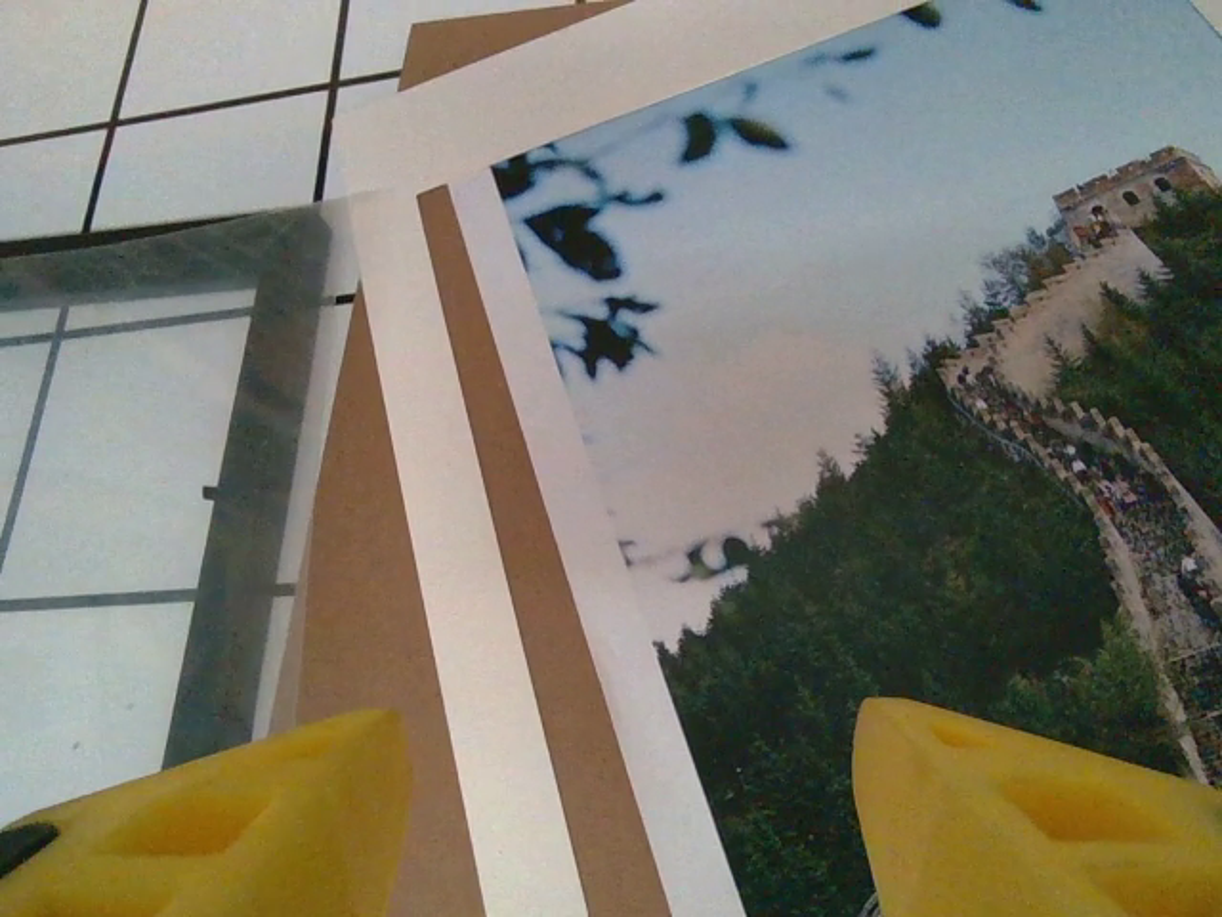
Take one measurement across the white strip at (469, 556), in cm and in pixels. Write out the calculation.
Physical span ≈ 2.4 cm
Edges: (418, 568), (498, 550)
Span in pixels = √((498 - 418)² + (568 - 550)²) = 82 px
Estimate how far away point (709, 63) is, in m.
0.263
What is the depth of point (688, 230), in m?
0.241
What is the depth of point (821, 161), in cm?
24.1
